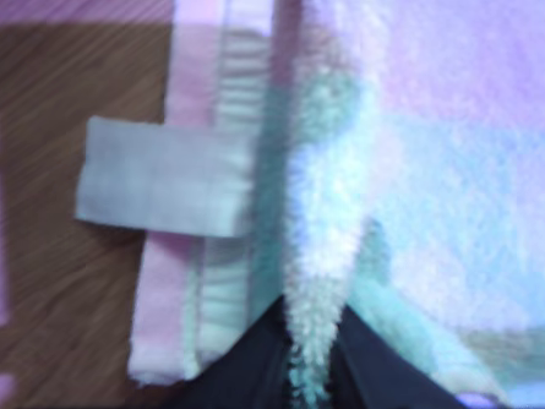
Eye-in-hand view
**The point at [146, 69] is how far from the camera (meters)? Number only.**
0.163

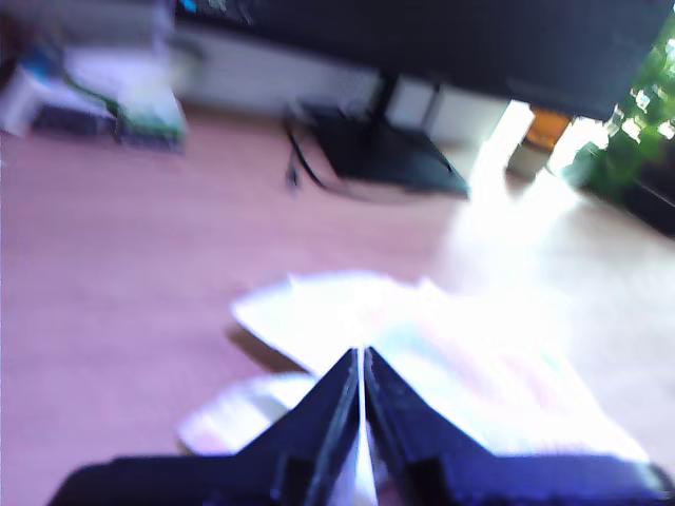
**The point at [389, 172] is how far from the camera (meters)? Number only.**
0.533

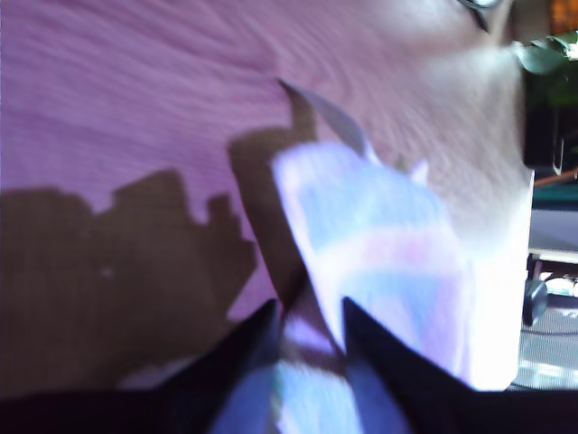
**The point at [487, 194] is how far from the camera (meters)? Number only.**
0.482

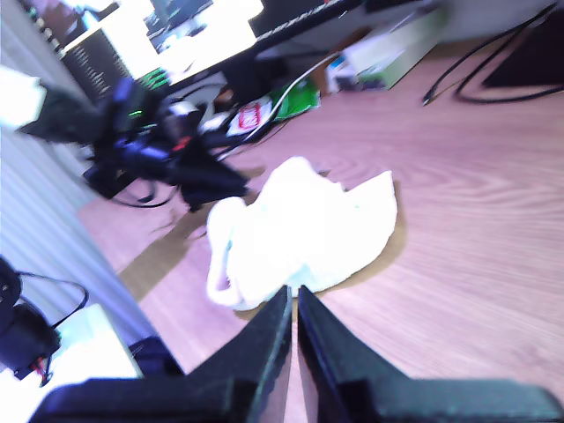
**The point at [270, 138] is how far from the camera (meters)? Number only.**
0.710

